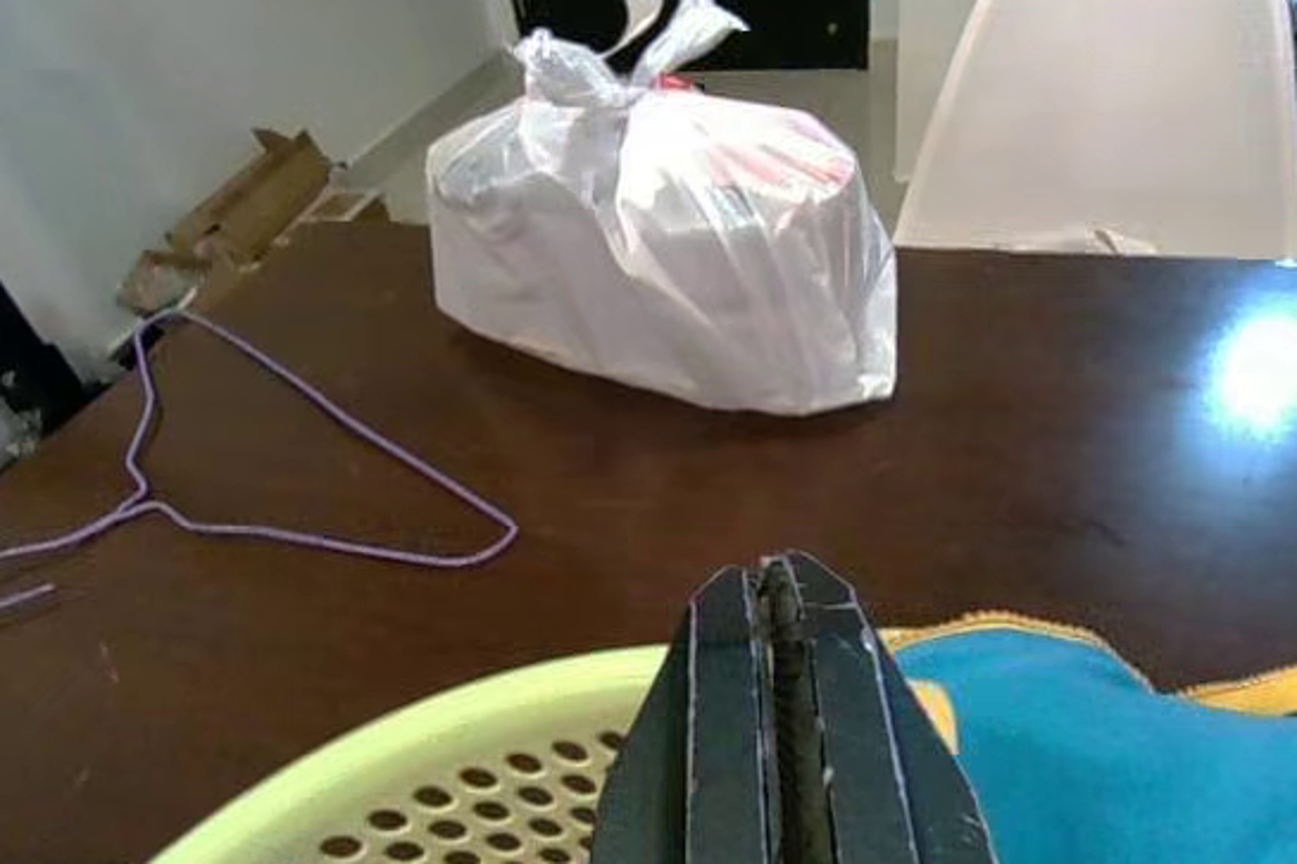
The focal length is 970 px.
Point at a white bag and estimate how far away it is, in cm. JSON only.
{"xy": [658, 236], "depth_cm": 40.2}
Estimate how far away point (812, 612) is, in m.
0.092
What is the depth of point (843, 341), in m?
0.436
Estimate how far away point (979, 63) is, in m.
0.896
